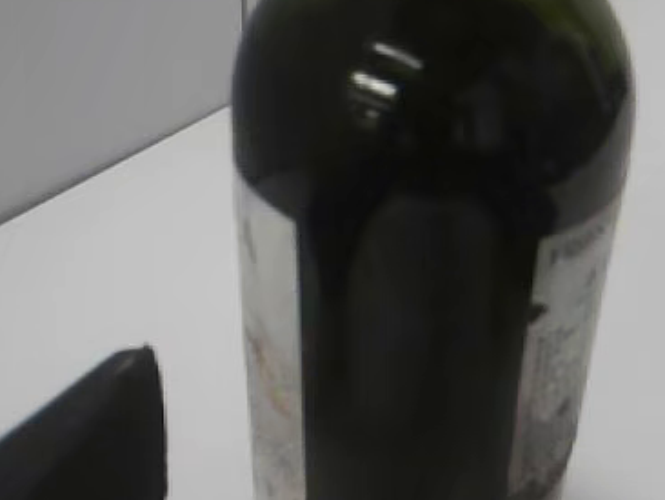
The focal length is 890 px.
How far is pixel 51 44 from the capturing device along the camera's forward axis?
0.338m

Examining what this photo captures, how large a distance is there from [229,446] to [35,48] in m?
0.172

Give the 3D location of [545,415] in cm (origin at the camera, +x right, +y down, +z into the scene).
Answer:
(3.3, 2.5, 13.6)

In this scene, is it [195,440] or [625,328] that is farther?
[625,328]

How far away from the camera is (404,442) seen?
0.131 meters

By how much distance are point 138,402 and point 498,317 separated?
0.152 feet

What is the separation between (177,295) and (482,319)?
19.2cm

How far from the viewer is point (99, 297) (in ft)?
0.960

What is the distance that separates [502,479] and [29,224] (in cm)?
23.2

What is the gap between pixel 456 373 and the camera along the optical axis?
0.122 meters

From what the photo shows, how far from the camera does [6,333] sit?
0.920 feet

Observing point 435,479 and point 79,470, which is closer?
point 79,470

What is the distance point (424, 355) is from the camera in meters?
0.120

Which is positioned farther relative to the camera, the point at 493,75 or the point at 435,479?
the point at 435,479

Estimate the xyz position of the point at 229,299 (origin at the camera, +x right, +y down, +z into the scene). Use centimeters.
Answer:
(-3.3, 1.6, 29.7)

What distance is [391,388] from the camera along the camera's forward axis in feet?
0.409

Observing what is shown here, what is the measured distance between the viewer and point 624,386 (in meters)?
0.270
